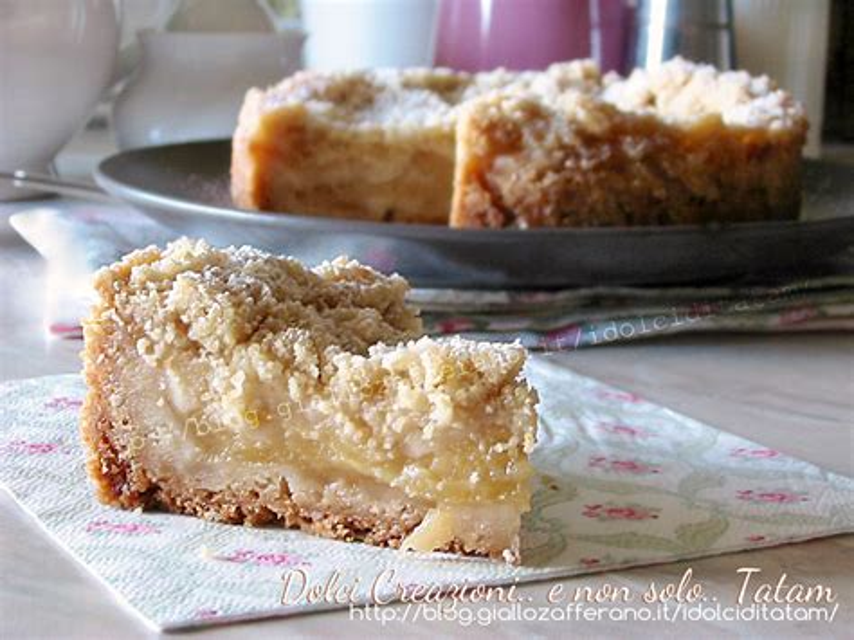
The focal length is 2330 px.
Not the length, the width: how wide is the slice of apple cake at (x=301, y=402), in mm?
Answer: About 61mm
Which of the white ceramic cup at (x=199, y=83) and the slice of apple cake at (x=301, y=402) is at the greater distance from the camera?
Answer: The white ceramic cup
